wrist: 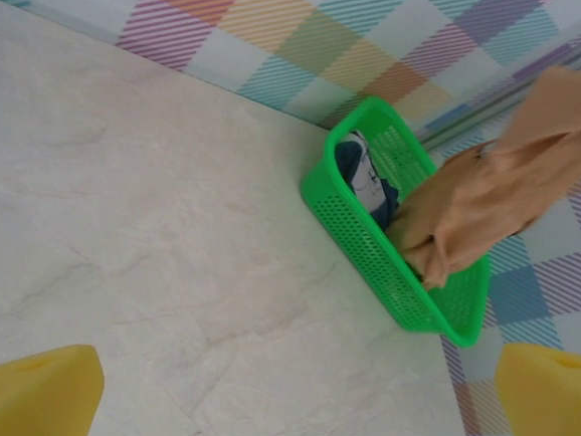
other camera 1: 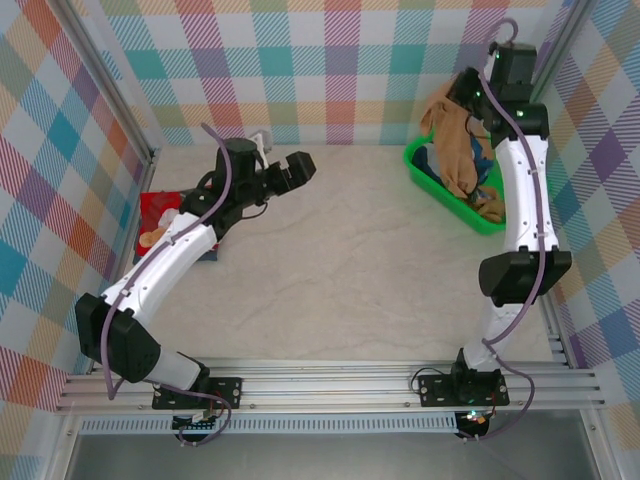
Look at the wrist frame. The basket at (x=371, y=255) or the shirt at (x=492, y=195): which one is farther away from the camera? the basket
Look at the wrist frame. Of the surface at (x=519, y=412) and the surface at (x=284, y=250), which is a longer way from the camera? the surface at (x=284, y=250)
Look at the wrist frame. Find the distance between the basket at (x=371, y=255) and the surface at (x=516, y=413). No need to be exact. 47 centimetres
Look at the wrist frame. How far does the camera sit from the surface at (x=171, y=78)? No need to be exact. 50 centimetres
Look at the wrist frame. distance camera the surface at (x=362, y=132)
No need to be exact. 68 centimetres
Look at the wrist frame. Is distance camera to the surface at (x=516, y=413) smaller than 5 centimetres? no
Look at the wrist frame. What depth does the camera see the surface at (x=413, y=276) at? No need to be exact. 52 centimetres
